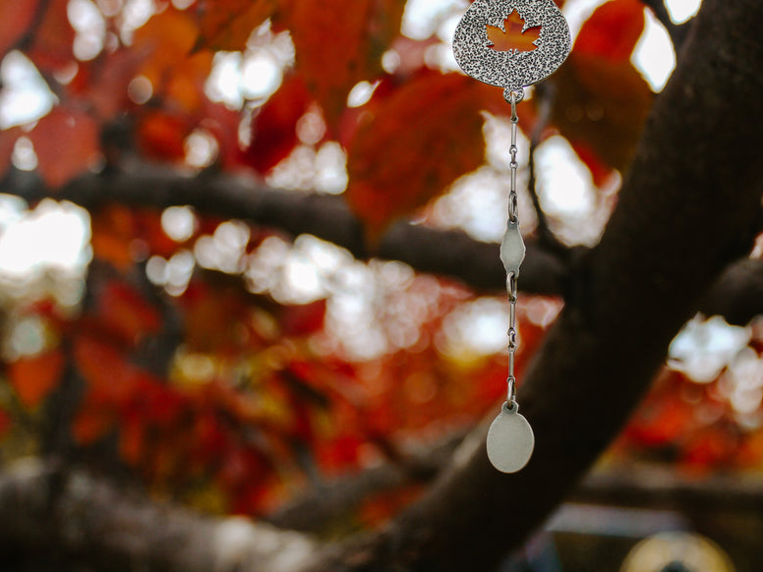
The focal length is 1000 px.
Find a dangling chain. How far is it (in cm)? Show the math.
Location: (512, 240)
Edges: (509, 405), (514, 88)
Size in the image = √((514 - 509)² + (405 - 88)²) = 317 px
Actual size ≈ 6.6 cm
Distance = focal length × actual size / size in the image = 1000 × 6.6 / 317 = 20.8 cm
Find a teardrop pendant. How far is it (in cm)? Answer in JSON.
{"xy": [510, 35], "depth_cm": 21.6}
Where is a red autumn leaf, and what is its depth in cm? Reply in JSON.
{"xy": [350, 12], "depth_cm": 24.4}
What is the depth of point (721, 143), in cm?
23.6
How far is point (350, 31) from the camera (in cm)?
24.4
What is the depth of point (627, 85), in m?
0.287
